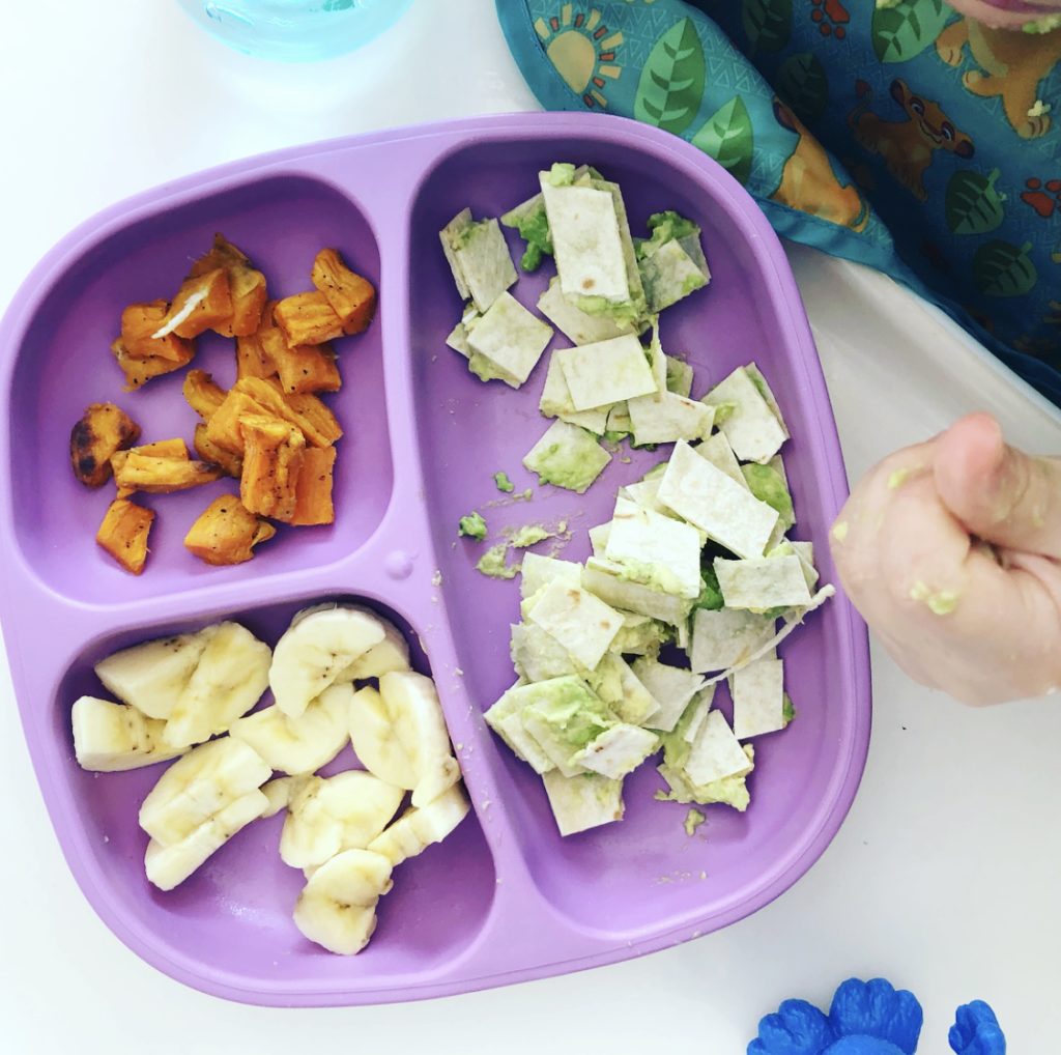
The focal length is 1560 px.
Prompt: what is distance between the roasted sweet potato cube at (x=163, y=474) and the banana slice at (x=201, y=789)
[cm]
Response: 7cm

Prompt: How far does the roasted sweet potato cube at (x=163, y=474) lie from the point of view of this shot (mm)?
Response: 352mm

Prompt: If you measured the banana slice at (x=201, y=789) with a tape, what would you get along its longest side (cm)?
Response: 3cm

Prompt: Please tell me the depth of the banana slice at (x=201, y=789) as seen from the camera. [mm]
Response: 352mm

